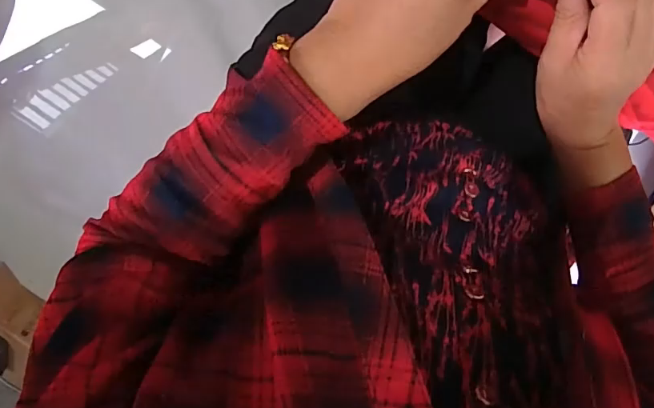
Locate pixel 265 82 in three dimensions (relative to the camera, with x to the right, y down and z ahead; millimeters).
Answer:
(-34, -65, 262)

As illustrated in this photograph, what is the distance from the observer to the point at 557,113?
287 millimetres

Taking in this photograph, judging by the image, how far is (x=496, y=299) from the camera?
26.4cm

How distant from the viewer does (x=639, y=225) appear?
0.304 metres

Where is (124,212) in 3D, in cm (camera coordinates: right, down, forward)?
(-12.6, 0.8, 28.8)

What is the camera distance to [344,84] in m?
0.259

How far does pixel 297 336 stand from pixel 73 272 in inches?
6.10

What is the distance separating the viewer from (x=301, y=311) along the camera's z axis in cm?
20.7

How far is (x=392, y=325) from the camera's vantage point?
209mm

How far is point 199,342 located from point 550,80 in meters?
0.251

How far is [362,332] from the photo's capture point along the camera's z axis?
20.4 centimetres

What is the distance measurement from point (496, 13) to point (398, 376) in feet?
0.878

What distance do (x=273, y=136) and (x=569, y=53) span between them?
0.183 m

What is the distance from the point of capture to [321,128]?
263 mm

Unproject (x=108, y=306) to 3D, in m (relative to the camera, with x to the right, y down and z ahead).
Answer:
(-0.114, 0.055, 0.234)

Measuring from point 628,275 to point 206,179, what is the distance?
29.6 centimetres

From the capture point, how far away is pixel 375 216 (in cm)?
30.3
